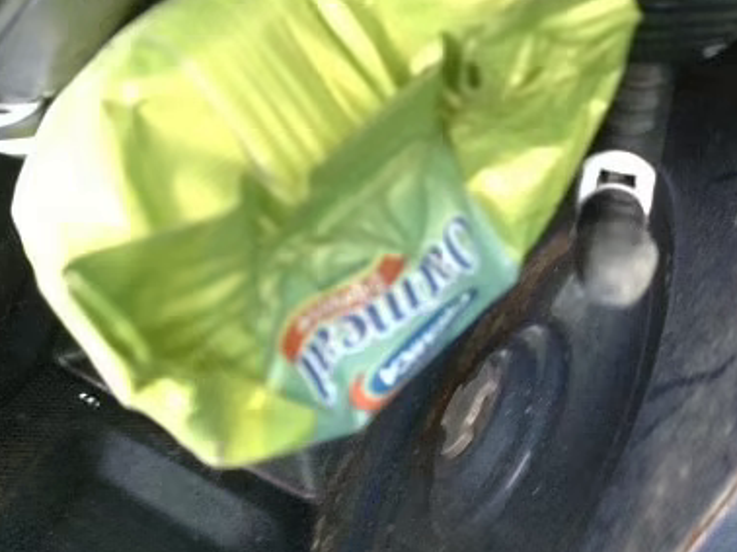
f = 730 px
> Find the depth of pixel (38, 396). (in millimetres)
378 millimetres
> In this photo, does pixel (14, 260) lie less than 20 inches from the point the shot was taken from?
yep
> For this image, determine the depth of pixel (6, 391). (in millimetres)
359 millimetres
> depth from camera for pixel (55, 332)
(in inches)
15.9 inches
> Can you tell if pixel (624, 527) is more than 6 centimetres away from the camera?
yep
